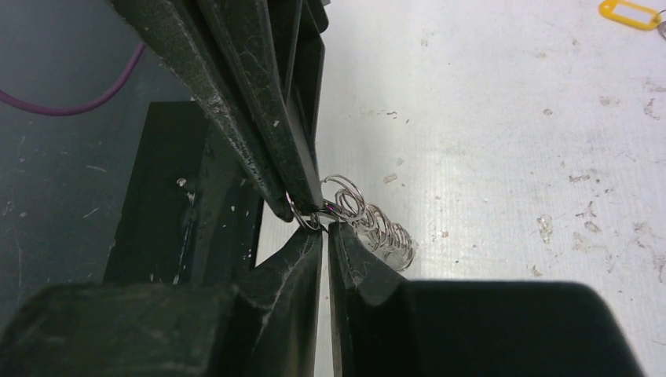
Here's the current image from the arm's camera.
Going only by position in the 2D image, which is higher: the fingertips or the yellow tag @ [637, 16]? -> the yellow tag @ [637, 16]
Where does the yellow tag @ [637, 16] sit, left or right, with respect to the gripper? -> right
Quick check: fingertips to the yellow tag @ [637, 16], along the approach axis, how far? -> about 230 millimeters
